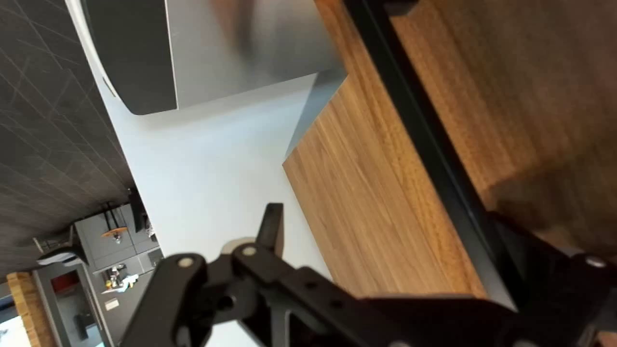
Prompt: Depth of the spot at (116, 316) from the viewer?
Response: Roughly 5426 millimetres.

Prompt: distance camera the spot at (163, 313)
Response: Approximately 86 millimetres.

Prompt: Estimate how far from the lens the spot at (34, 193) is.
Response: Approximately 3977 millimetres.

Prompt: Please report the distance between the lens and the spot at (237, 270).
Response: That's 110 millimetres.

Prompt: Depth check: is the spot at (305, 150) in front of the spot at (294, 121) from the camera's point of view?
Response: Yes

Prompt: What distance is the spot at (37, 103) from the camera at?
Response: Depth: 2587 millimetres.

